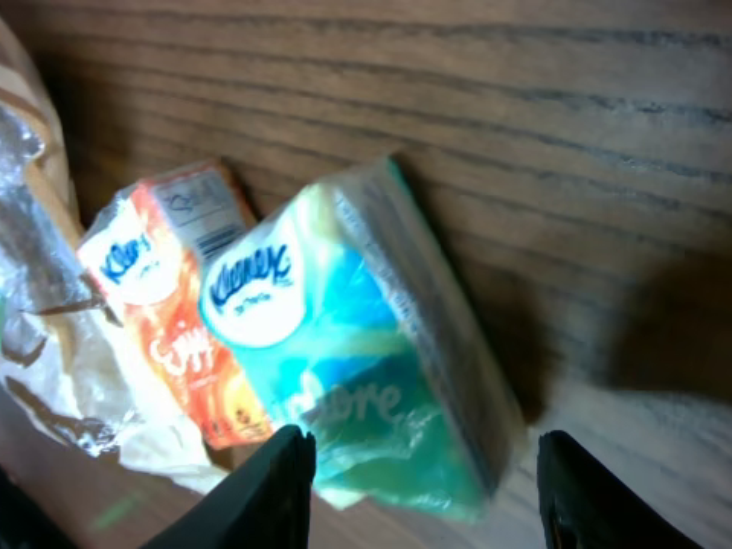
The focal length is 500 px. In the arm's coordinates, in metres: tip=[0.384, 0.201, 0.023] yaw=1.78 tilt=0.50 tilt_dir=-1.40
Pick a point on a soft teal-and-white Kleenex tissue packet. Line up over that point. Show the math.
Soft teal-and-white Kleenex tissue packet: at (337, 311)
Going straight down, the gripper lands at: (438, 450)
Offset right in the image ≈ -0.020 m
Offset up in the image ≈ 0.027 m
Image right, in the arm's axes = (cos(yaw), sin(yaw)) = (cos(1.78), sin(1.78)) = (-0.208, 0.978)
Image up, in the arm's axes = (-sin(yaw), cos(yaw)) = (-0.978, -0.208)
Move = offset right × image right + offset up × image up = -0.020 × (-0.208, 0.978) + 0.027 × (-0.978, -0.208) = (-0.022, -0.025) m
Target = tip + move = (0.384, 0.201) + (-0.022, -0.025) = (0.362, 0.176) m
Distance to move = √((-0.022)² + (-0.025)²) = 0.033 m
Lined up before the move (within 0.02 m)? 0.033 ≥ 0.02, so no
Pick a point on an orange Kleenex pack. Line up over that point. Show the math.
Orange Kleenex pack: at (171, 221)
Going straight down, the gripper lands at: (438, 450)
Offset right in the image ≈ -0.078 m
Offset up in the image ≈ 0.032 m
Image right, in the arm's axes = (cos(yaw), sin(yaw)) = (cos(1.78), sin(1.78)) = (-0.208, 0.978)
Image up, in the arm's axes = (-sin(yaw), cos(yaw)) = (-0.978, -0.208)
Move = offset right × image right + offset up × image up = -0.078 × (-0.208, 0.978) + 0.032 × (-0.978, -0.208) = (-0.015, -0.083) m
Target = tip + move = (0.384, 0.201) + (-0.015, -0.083) = (0.369, 0.118) m
Distance to move = √((-0.015)² + (-0.083)²) = 0.084 m
Lined up before the move (within 0.02 m)? 0.084 ≥ 0.02, so no
